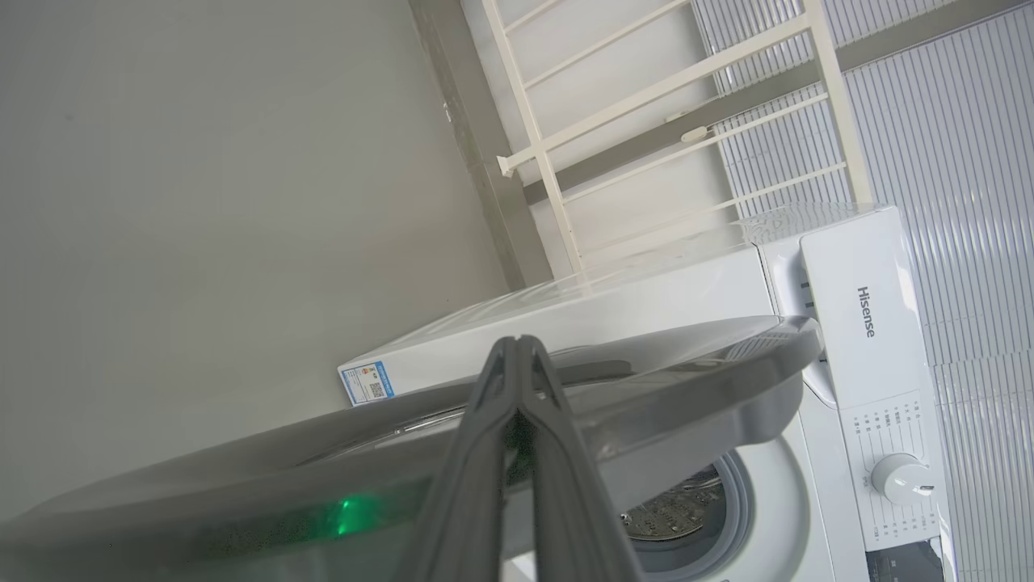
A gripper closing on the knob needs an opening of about 53 millimetres.
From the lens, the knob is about 353 millimetres away.
